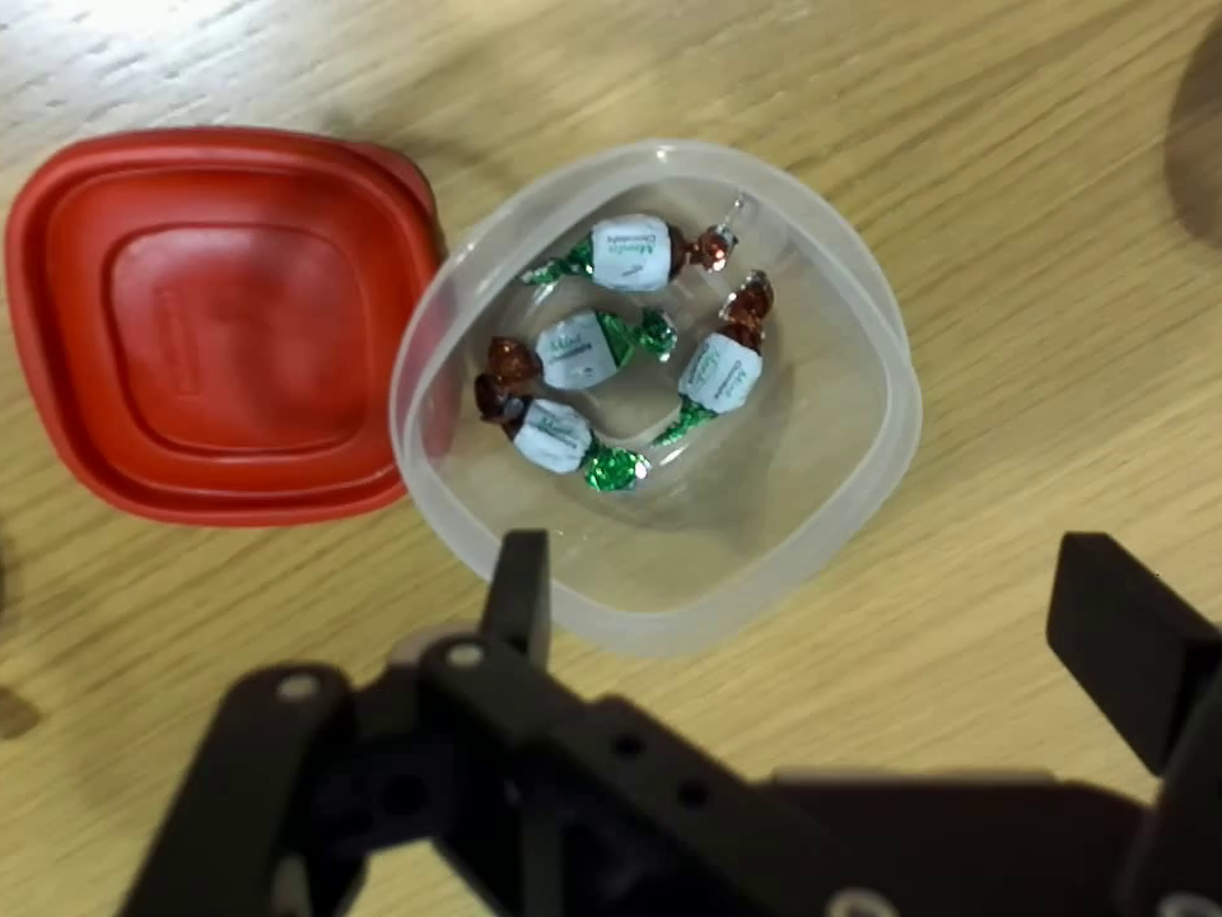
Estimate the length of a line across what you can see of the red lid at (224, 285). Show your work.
Actual size ≈ 11.5 cm
Edges: (224, 126), (224, 526)
Size in pixels = 526 - 126 = 400 px
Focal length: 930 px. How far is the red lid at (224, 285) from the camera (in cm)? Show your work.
Depth = focal length × actual size / size in pixels = 930 × 11.5 / 400 = 26.7 cm
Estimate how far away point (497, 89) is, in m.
0.25
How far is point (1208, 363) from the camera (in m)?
0.33
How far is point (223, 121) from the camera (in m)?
0.24
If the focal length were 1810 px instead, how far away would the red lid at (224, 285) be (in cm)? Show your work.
Depth = focal length × actual size / size in pixels = 1810 × 11.5 / 400 = 52.0 cm
